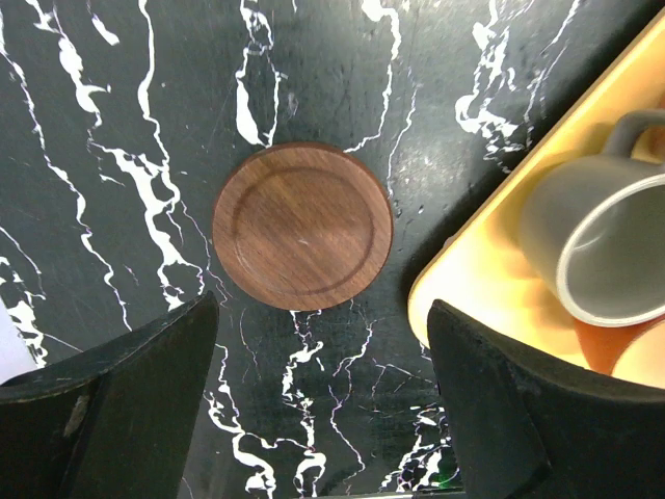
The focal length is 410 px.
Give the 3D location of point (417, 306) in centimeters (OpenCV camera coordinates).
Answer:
(4.8, 2.8, 21.4)

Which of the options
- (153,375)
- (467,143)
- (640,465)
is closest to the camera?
(640,465)

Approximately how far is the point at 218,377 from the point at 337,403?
7.8 cm

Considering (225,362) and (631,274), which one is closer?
(631,274)

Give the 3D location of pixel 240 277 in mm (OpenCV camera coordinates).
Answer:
(-44, 13, 212)

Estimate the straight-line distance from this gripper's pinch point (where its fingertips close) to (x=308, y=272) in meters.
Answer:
0.06

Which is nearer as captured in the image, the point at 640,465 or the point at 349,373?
the point at 640,465

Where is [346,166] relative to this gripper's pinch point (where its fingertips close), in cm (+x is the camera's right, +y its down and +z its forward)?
(1.2, -5.7, 3.6)

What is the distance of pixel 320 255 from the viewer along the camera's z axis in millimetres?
208

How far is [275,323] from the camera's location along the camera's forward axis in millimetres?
235

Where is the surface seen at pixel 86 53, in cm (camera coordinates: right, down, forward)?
(-9.9, -8.3, 16.8)

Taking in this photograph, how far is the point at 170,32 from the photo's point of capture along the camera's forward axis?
0.17 metres

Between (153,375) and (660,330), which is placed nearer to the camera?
(153,375)

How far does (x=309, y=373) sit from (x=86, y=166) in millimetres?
166

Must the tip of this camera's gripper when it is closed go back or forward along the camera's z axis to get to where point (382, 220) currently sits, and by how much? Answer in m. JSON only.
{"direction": "forward", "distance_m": 0.049}

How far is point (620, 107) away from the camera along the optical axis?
17.7 centimetres

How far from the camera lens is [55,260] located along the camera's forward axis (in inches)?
8.36

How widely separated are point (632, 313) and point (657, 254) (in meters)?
0.03

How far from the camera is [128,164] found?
19.0 cm

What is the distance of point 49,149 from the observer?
0.19 meters

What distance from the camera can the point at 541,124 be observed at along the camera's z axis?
0.19m

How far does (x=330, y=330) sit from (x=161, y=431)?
145 mm

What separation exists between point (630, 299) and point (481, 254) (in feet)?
0.22

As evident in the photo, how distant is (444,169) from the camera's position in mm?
195

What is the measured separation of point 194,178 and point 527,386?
16.7 cm

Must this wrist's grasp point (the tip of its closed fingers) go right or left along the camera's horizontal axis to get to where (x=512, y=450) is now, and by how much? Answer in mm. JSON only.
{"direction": "right", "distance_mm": 38}

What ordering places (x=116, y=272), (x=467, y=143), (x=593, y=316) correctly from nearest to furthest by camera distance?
(x=593, y=316) < (x=467, y=143) < (x=116, y=272)
